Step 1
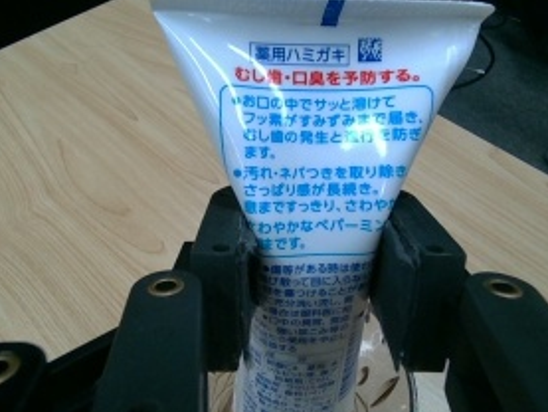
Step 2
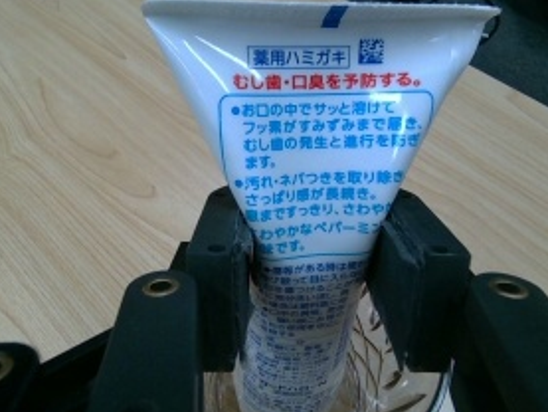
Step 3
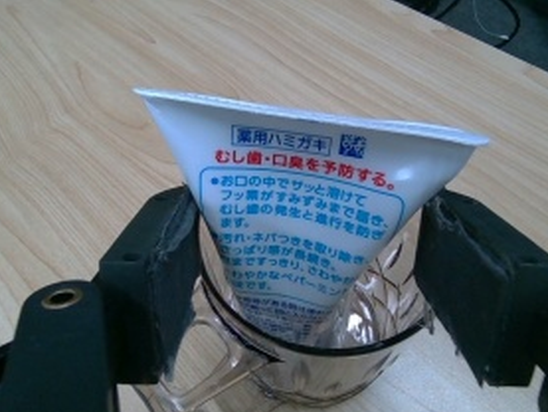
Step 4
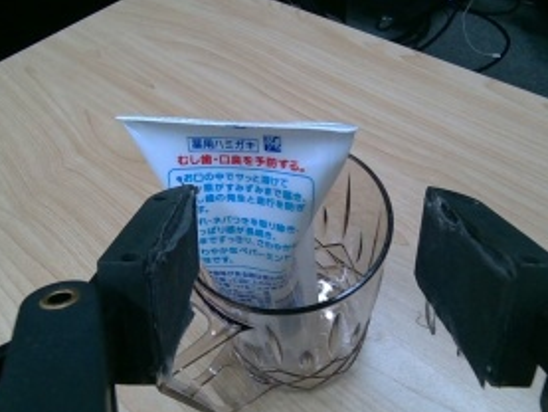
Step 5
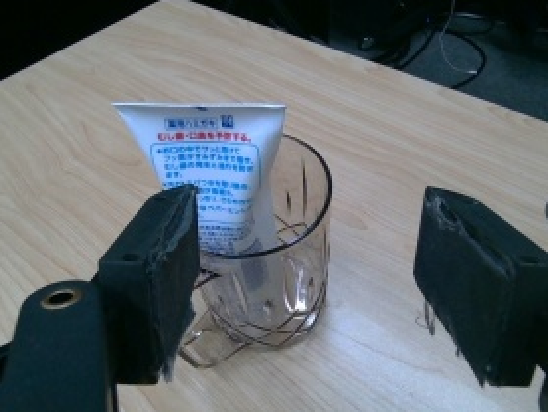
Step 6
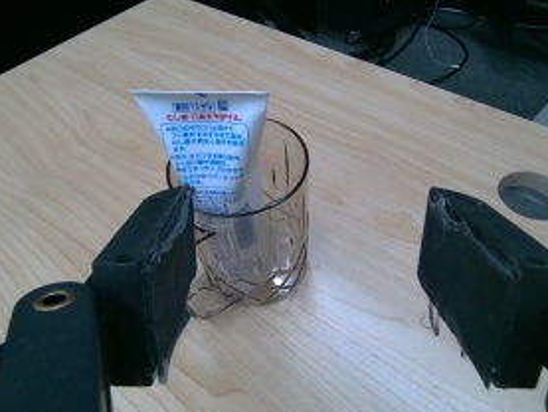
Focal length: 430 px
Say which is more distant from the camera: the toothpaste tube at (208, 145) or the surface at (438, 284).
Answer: It's the toothpaste tube at (208, 145).
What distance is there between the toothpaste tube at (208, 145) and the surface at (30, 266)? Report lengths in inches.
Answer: Best guess: 8 inches.
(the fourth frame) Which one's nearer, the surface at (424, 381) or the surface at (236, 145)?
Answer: The surface at (236, 145) is closer to the camera.
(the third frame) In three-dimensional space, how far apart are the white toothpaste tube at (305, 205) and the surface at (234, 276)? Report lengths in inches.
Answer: Roughly 1 inch in a straight line.
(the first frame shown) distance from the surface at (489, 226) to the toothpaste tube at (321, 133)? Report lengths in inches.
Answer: It comes to 10 inches.
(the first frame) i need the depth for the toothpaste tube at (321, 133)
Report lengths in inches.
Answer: About 3 inches from the camera.
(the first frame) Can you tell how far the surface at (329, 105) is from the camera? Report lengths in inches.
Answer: The depth is 3 inches.
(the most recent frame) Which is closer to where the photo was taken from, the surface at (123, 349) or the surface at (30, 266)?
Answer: The surface at (123, 349) is nearer the lens.
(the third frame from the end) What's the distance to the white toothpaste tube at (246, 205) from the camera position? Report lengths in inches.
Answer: It's 5 inches away.
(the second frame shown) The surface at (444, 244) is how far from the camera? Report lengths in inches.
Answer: 3 inches or so.
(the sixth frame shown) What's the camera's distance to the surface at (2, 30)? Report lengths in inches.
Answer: It's 30 inches away.
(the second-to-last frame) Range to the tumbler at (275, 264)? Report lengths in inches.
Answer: The camera is 7 inches from the tumbler at (275, 264).
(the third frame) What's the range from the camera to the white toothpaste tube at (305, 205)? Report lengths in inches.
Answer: 3 inches or so.
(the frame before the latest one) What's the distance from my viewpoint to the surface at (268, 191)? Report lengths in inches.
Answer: Approximately 7 inches.
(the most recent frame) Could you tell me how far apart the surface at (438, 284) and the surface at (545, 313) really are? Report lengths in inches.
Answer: The distance is about 1 inch.
